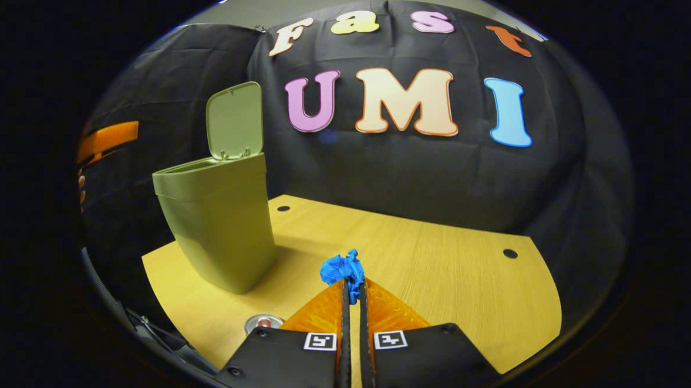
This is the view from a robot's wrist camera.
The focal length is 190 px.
Is the point at (x=331, y=264) at less than 300 mm from the camera? Yes or no? Answer: yes
Range to the point at (x=432, y=286) in mm? Answer: 322 mm
In this image, which is closer: the point at (x=265, y=330) or the point at (x=461, y=276)? Answer: the point at (x=265, y=330)
